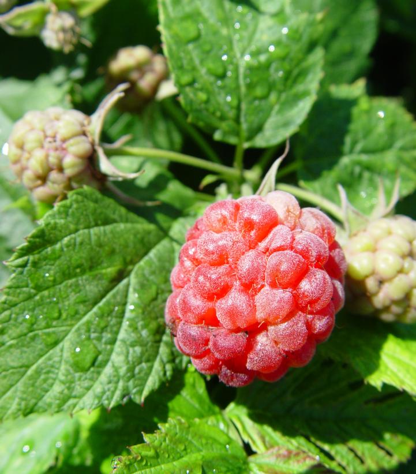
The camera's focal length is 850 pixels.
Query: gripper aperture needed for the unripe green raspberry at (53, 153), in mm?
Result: Just about 12 mm.
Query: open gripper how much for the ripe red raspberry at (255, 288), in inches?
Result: Somewhere near 0.8 in.
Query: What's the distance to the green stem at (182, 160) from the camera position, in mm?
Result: The camera is 127 mm from the green stem at (182, 160).
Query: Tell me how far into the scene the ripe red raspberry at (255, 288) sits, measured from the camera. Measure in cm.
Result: Close to 10.2 cm.
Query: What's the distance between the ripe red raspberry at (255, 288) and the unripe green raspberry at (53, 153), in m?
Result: Looks like 0.034 m.
